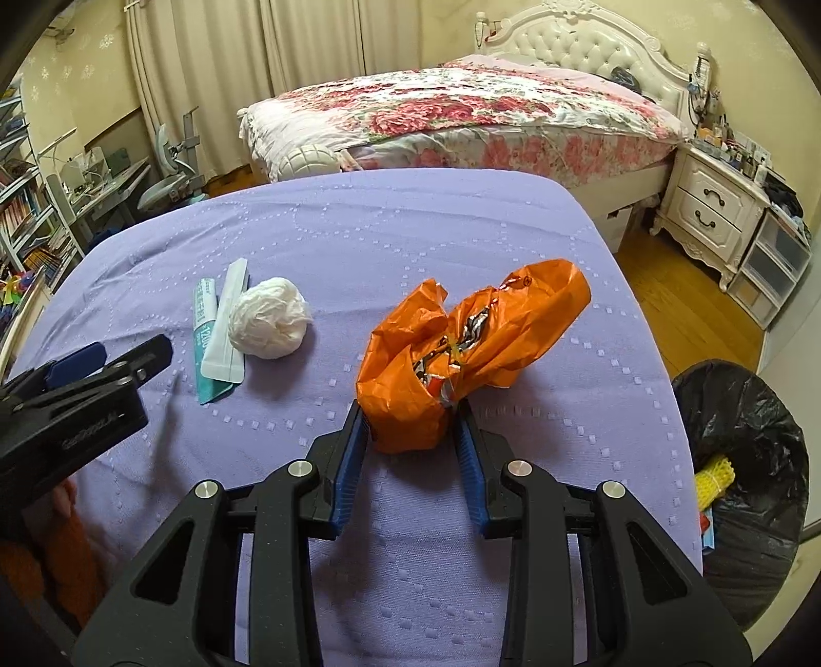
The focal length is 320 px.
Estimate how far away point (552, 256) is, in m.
0.183
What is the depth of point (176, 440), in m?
0.120
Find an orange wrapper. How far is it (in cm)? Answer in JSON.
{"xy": [537, 302], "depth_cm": 9.3}
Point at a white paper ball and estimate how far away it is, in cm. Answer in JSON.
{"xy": [269, 320], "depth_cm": 12.8}
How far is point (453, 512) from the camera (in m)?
0.099
